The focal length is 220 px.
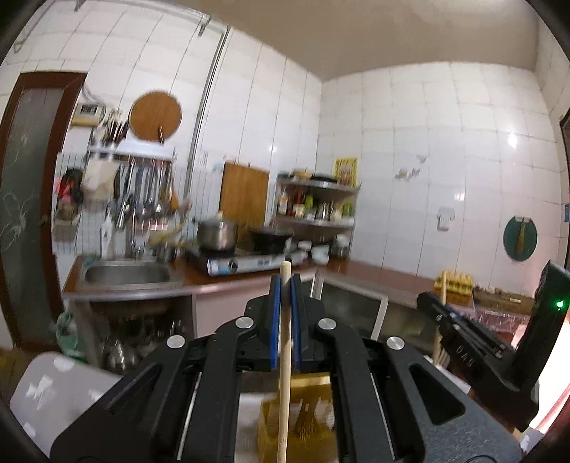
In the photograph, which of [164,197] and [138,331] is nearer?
[138,331]

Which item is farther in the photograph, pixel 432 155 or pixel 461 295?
pixel 432 155

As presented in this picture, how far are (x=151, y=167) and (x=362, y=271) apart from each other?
160.2 cm

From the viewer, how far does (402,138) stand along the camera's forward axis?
1.621 meters

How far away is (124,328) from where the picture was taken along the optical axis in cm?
98.6

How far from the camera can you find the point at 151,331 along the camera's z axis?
1.112m

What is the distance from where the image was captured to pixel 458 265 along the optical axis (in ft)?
4.192

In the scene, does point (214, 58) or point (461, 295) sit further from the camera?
point (214, 58)

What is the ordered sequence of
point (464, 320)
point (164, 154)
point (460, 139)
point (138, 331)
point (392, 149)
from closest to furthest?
point (464, 320) < point (138, 331) < point (164, 154) < point (460, 139) < point (392, 149)

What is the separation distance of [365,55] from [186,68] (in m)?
1.609

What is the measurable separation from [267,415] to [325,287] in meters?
1.318

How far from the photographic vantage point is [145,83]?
0.996 meters

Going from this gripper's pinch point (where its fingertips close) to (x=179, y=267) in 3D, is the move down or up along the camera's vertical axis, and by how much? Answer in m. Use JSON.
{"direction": "down", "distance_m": 0.193}

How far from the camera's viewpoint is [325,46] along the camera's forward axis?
152.5 cm

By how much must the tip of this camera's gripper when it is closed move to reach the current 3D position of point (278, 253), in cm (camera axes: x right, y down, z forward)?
(-4.1, 14.1, 132.4)

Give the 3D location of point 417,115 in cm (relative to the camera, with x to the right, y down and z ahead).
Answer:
(115.9, -97.0, 149.5)

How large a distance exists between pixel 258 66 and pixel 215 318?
200.2 centimetres

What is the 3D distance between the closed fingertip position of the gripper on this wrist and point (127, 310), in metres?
0.980

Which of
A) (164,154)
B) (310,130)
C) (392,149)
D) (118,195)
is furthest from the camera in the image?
(310,130)

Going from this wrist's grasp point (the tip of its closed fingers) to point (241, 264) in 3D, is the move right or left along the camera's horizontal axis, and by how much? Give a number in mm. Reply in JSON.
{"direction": "left", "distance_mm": 231}

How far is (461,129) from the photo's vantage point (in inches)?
48.15

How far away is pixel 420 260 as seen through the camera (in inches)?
59.55

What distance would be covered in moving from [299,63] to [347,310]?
2.383 metres

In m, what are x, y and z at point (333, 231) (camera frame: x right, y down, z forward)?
(0.453, 0.043, 2.037)

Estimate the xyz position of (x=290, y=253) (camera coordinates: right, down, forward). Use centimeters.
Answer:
(3.8, 17.8, 148.6)

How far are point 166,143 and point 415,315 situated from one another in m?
1.878

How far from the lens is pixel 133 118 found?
3.273 ft
